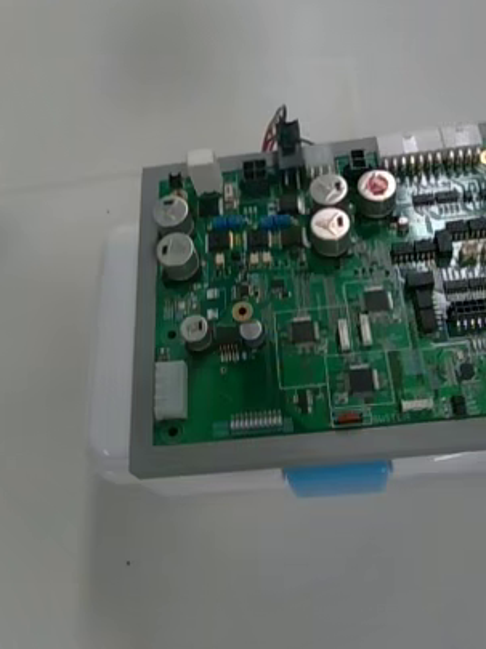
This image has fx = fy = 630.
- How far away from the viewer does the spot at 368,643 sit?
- ~35.2 cm
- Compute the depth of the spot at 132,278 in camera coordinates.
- ~34.5 cm
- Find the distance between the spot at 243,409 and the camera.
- ~27.0 cm
